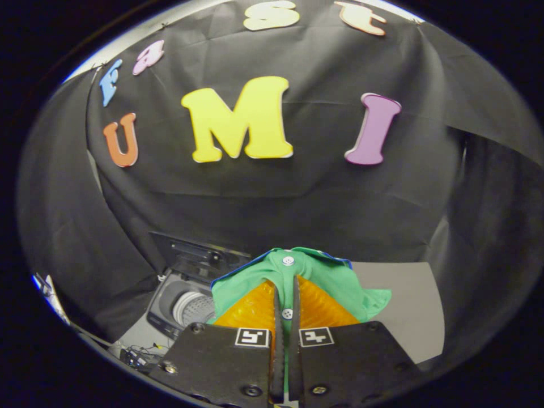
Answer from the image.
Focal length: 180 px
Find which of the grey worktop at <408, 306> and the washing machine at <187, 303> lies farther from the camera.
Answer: the washing machine
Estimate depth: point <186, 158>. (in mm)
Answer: ~620mm
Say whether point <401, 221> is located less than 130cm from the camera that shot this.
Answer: yes
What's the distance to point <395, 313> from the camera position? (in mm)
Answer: ~202mm
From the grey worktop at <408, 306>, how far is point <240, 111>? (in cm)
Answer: ~69.0cm
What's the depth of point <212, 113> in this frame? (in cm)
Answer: ~49.2cm
